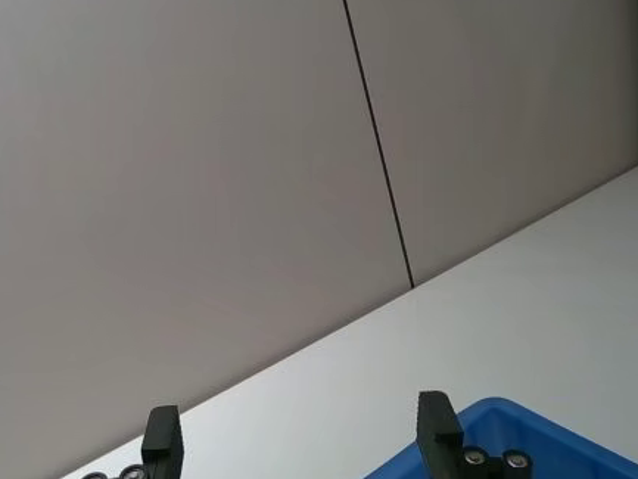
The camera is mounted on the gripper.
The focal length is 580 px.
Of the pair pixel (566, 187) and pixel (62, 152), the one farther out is pixel (566, 187).
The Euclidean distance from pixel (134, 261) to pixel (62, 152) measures 10.9 cm.
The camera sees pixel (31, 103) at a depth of 42.9 cm.
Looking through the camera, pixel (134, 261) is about 48.9 cm away.
